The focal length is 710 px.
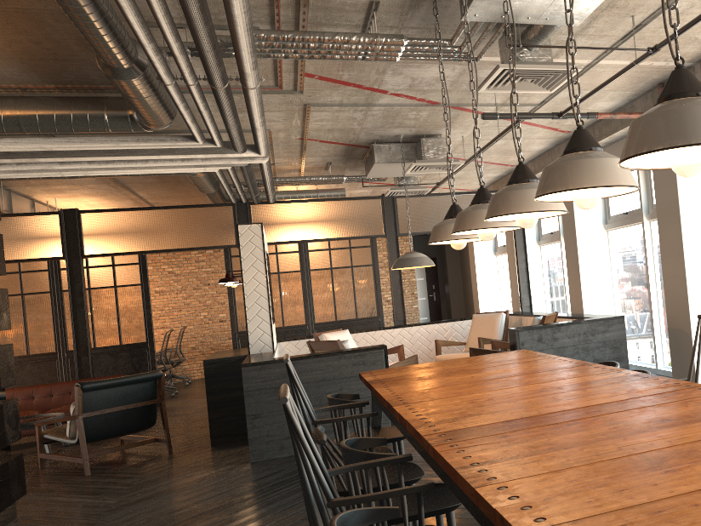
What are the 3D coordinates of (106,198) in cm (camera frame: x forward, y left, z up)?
(1220, 341, 95)

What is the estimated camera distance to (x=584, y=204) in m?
2.26

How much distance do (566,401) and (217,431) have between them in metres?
5.38

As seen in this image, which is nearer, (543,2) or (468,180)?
(543,2)

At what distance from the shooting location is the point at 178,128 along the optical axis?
7827mm

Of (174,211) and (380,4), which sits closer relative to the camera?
(380,4)

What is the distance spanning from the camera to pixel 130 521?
519 centimetres

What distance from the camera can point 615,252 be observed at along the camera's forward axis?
8.89 m

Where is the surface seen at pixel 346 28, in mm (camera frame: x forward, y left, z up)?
(5067, 15, 1586)

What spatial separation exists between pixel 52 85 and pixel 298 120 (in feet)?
6.92

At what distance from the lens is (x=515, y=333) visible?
662cm

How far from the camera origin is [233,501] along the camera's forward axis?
5223 millimetres

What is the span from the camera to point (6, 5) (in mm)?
4777

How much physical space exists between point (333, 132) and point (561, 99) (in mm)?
2560

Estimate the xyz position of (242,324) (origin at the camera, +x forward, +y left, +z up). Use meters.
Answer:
(11.66, 1.52, -0.93)

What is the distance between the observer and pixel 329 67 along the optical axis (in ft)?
19.4

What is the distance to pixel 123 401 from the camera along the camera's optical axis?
24.1ft

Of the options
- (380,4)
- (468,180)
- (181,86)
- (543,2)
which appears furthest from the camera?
(468,180)

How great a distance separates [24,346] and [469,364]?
28.1ft

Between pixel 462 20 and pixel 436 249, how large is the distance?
14217 millimetres

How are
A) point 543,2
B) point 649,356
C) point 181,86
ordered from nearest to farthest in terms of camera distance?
point 543,2 < point 181,86 < point 649,356

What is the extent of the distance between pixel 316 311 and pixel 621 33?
7522 mm
